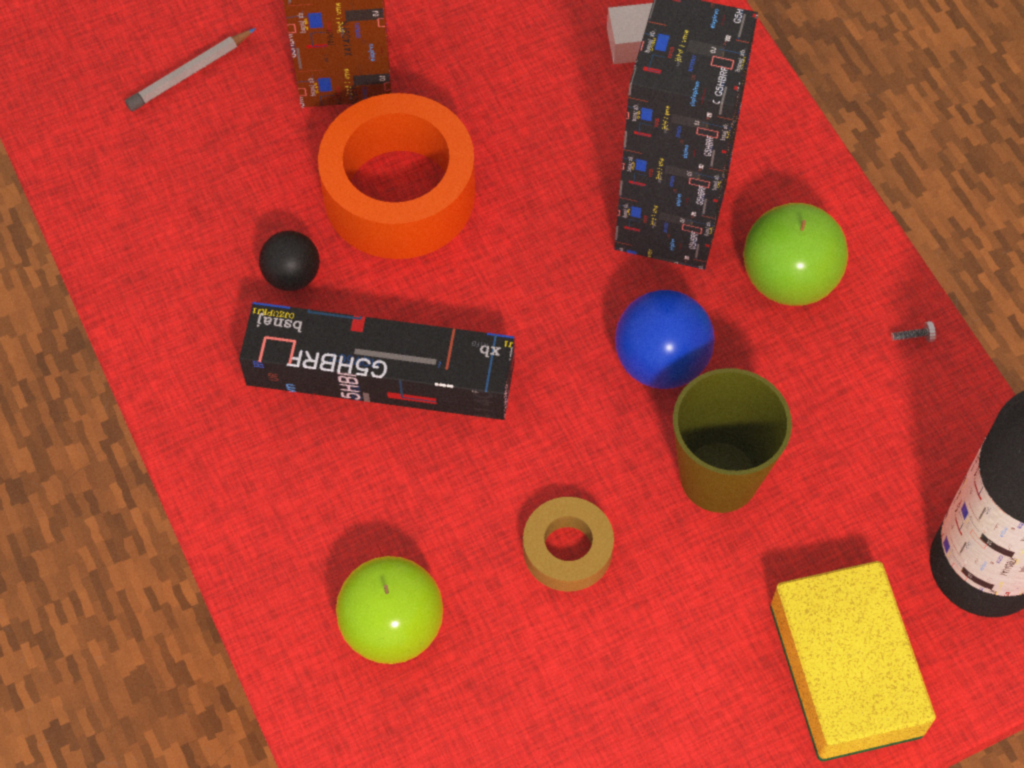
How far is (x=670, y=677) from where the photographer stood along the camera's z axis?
4.016ft

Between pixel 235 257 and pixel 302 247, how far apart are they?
0.223 ft

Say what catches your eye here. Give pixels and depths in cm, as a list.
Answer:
- ball (664,339): 126.4 cm

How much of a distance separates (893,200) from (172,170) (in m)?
1.068

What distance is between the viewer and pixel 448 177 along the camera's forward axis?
1341 mm

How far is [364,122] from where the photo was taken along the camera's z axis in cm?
136.2

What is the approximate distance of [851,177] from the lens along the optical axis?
1.398 meters

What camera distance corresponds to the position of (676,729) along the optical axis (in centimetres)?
120.8

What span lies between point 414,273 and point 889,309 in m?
0.339

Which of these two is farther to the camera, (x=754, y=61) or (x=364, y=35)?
(x=754, y=61)

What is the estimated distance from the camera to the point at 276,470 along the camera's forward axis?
1291 mm

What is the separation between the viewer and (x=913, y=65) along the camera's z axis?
90.49 inches

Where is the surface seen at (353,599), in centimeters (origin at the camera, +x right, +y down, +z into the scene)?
(-9.9, 13.5, 118.8)

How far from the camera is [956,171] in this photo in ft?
7.313

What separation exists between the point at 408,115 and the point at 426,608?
0.379m

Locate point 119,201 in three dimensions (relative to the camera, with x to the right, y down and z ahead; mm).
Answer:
(-287, -133, 1389)
